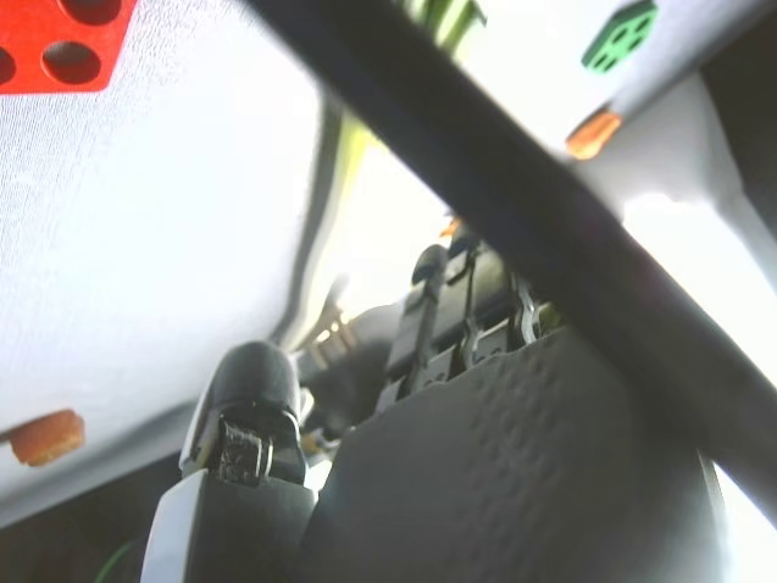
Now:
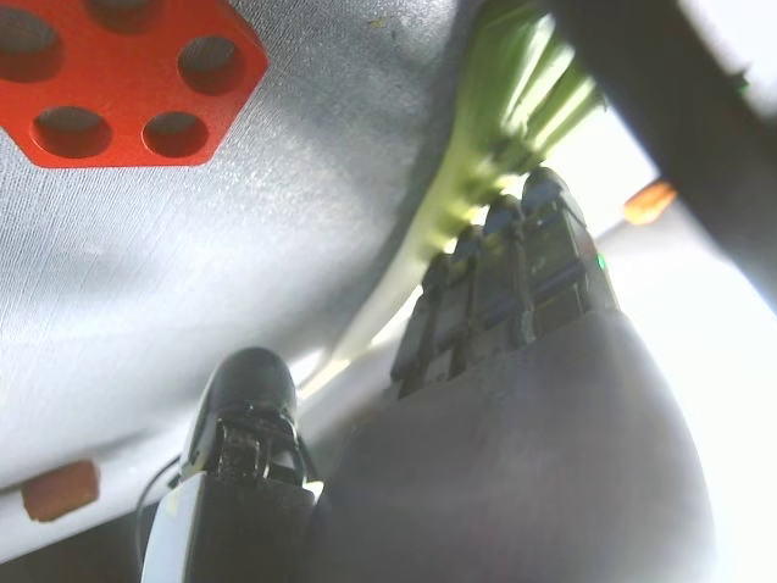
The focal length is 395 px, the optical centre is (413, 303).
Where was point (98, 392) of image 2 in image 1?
[62, 332]
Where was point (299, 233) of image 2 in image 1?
[220, 165]
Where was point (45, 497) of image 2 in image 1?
[31, 442]
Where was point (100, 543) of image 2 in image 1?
[101, 504]
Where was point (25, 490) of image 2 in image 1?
[12, 439]
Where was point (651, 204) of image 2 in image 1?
[592, 137]
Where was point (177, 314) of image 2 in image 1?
[120, 249]
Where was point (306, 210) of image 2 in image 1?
[221, 140]
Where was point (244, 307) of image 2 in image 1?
[186, 245]
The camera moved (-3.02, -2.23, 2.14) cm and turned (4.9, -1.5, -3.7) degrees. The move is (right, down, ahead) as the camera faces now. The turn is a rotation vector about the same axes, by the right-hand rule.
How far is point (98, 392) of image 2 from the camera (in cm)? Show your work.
Same point in image 1: (62, 332)
Lens distortion: small
Corrected for the turn = (62, 332) rotated by (-4.9, 1.5, 3.7) degrees = (75, 343)
Shift in y = 343 - 392 = -49 px
Pixels from centre = 343 - 303 = 40 px
Depth = (focal length × move down - pixels from centre × move ahead) / shift = (395 × (-2.23) - 40 × 2.14) / (-49) = (-880.85 - 85.6) / (-49) = -966.45 / (-49) = 19.7 cm
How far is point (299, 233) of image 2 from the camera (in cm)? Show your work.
Same point in image 1: (220, 165)
Lens distortion: small
Corrected for the turn = (220, 165) rotated by (-4.9, 1.5, 3.7) degrees = (245, 192)
Shift in x = 245 - 299 = -54 px
Pixels from centre = 245 - 413 = -168 px
Depth = (focal length × move right - pixels from centre × move ahead) / shift = (395 × (-3.02) - (-168) × 2.14) / (-54) = (-1192.9 - (-359.52)) / (-54) = -833.38 / (-54) = 15.4 cm
